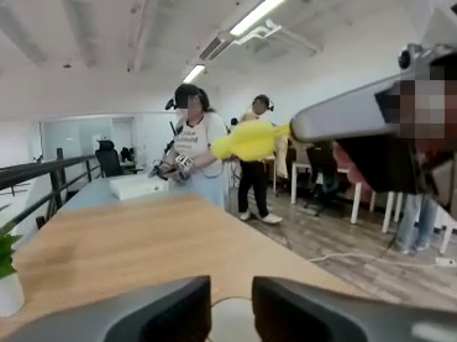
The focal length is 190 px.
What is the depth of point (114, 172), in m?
2.51
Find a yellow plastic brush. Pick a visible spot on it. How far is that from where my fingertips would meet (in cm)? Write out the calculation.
Where the fingertips would meet: pixel (240, 270), depth ≈ 11.0 cm
Yellow plastic brush: pixel (252, 140), depth ≈ 14.6 cm
Forward = object depth − fingertip depth = 14.6 − 11.0 = 3.6 cm
Right of the fingertips ≈ 1.2 cm
Down from the fingertips ≈ -8.9 cm
Straight-line distance = √(forward² + right² + down²) = √(3.6² + 1.2² + (-8.9)²) = 9.7 cm
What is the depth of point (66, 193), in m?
3.83
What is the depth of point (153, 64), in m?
4.25
